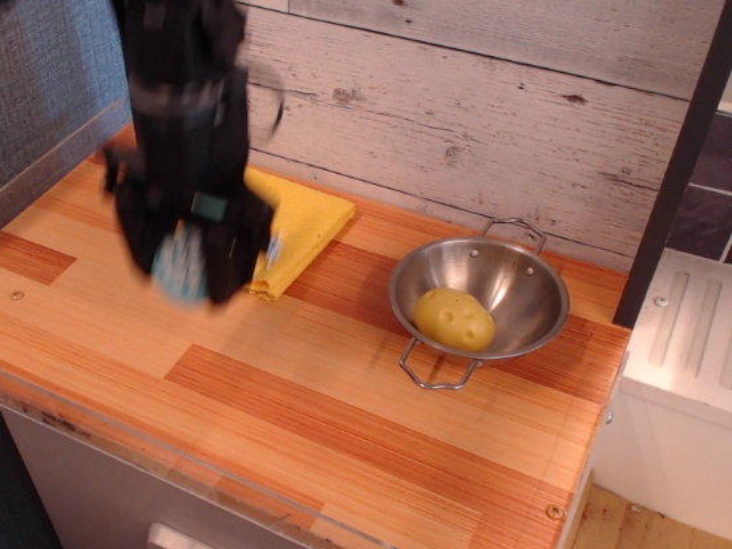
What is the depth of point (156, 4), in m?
0.326
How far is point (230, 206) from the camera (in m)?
0.362
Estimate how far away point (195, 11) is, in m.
0.322
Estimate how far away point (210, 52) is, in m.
0.332
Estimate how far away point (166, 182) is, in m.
0.372
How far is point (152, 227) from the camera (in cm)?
41.3
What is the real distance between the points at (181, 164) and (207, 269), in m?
0.053
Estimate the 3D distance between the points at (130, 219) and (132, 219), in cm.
0.1
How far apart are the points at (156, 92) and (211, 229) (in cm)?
6.5
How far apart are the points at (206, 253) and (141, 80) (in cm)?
8.3
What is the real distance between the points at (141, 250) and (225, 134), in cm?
7.8
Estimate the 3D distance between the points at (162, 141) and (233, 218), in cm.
4.6
